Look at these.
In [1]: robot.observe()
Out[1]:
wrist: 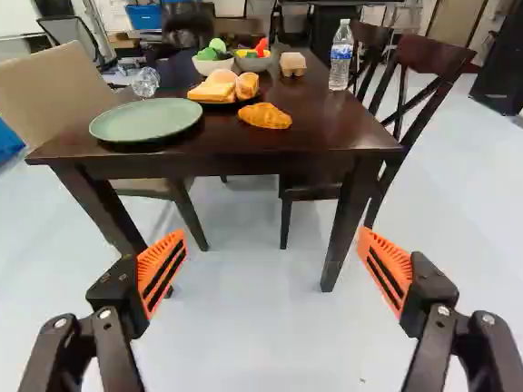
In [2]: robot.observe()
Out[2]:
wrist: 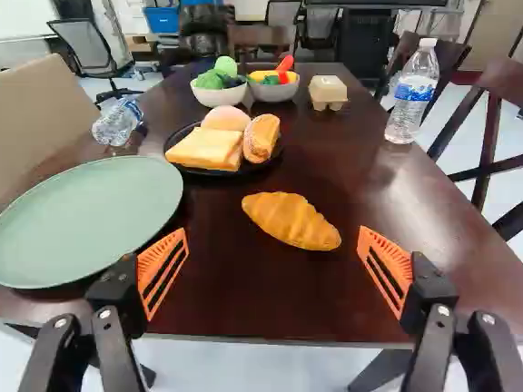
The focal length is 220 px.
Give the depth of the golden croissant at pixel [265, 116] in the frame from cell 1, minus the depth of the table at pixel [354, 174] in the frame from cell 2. 4.2 inches
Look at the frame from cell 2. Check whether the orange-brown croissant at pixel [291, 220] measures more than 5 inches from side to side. no
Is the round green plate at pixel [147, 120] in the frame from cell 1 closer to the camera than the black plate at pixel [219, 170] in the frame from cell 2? no
